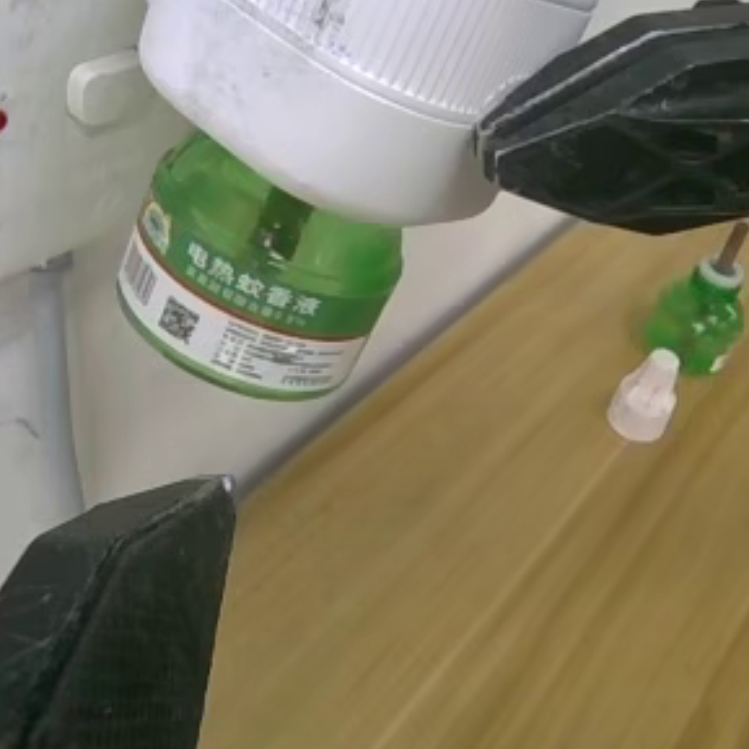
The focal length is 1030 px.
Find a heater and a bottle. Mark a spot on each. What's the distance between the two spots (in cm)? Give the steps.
Heater: pixel (358, 29), depth ≈ 13.0 cm
Bottle: pixel (255, 281), depth ≈ 15.6 cm
Gap in the image plane ≈ 3.4 cm
Depth gap = 15.6 - 13.0 = 2.6 cm
Distance = sqrt(gap in the image plane^2 + depth gap^2) = sqrt(3.4^2 + 2.6^2) = 4.3 cm
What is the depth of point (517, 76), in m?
0.14
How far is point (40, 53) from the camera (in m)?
0.18
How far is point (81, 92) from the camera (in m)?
0.19
